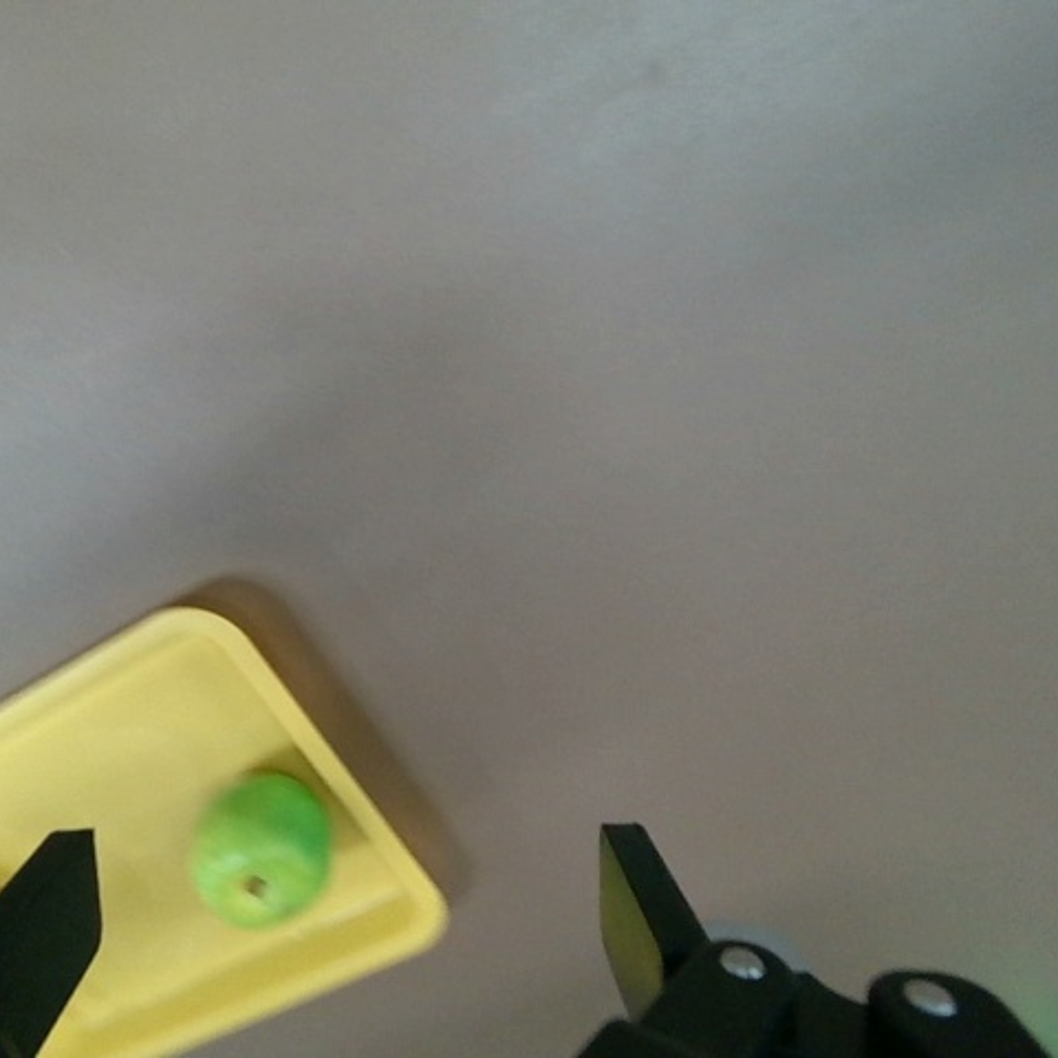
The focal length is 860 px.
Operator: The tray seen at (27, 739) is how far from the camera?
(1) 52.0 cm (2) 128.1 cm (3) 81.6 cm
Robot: (1) 52.0 cm
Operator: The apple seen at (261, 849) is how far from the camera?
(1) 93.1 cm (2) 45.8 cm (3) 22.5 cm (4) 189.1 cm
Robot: (2) 45.8 cm
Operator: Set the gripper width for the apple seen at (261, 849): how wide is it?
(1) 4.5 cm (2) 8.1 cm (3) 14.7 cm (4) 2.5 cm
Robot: (2) 8.1 cm
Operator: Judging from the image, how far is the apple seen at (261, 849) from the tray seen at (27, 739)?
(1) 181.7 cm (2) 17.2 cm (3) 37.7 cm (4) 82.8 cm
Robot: (2) 17.2 cm
